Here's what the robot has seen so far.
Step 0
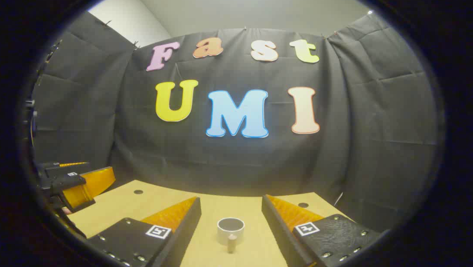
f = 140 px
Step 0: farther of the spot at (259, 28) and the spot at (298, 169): spot at (259, 28)
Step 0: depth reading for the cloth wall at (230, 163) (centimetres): 76.3
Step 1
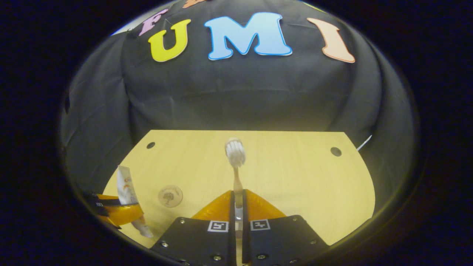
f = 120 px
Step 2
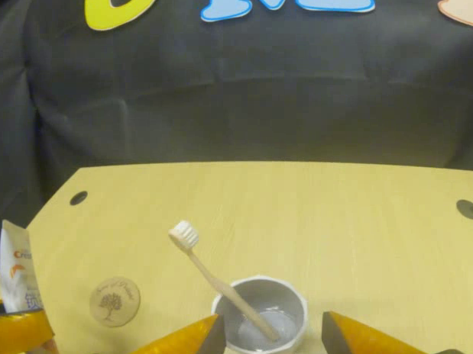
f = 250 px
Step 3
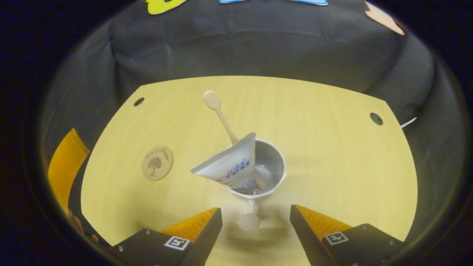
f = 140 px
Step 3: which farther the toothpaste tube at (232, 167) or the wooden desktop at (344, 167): wooden desktop
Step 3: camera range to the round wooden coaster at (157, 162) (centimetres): 28.4
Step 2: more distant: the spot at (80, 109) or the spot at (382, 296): spot at (80, 109)
